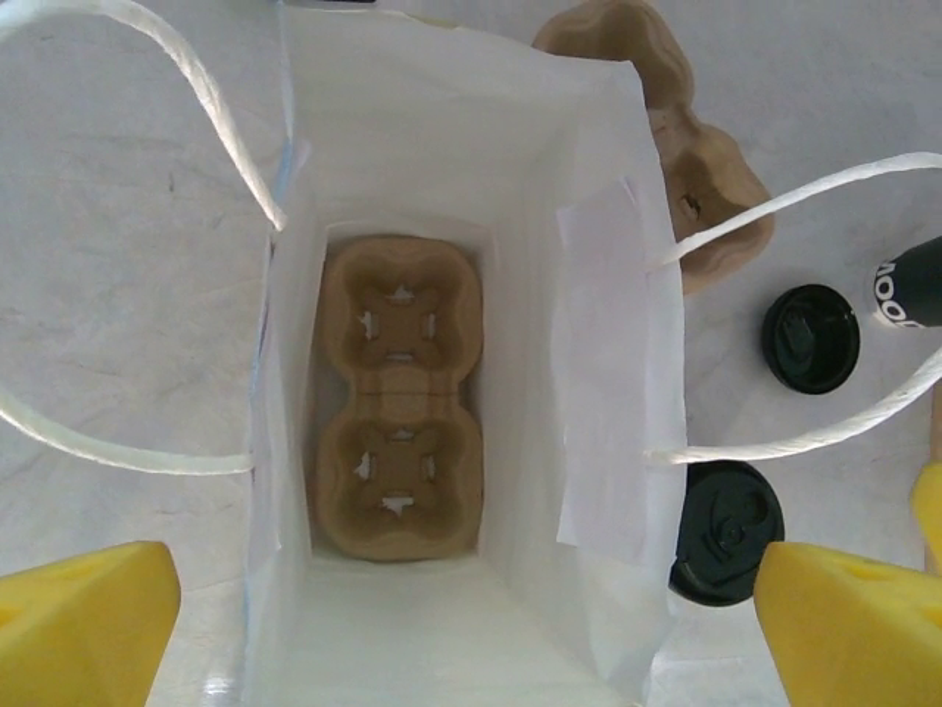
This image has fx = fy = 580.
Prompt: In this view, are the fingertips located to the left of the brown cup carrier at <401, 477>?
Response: Nope.

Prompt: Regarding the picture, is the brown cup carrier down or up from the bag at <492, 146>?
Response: Down.

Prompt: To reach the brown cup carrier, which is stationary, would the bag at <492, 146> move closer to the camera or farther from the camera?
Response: Farther.

